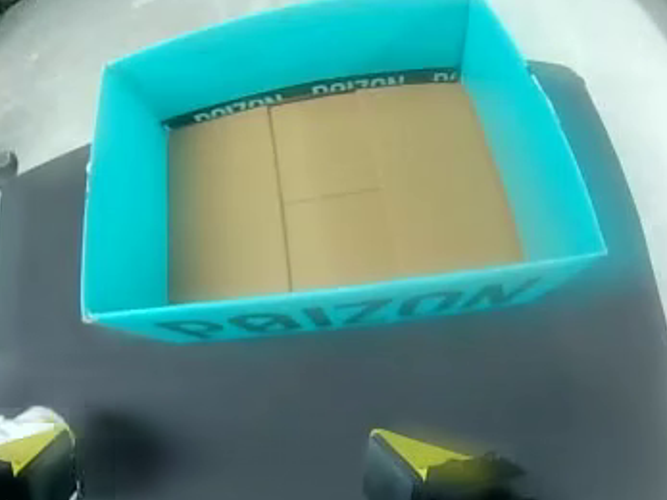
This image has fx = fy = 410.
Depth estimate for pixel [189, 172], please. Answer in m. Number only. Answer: 0.469
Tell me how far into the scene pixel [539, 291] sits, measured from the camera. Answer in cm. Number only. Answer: 34.1
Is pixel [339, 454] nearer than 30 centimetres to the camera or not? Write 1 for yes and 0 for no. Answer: 0
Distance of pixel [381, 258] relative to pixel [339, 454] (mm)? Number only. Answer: 200
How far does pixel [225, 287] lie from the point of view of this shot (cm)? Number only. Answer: 42.1
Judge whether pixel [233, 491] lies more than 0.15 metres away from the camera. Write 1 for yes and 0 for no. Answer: 1
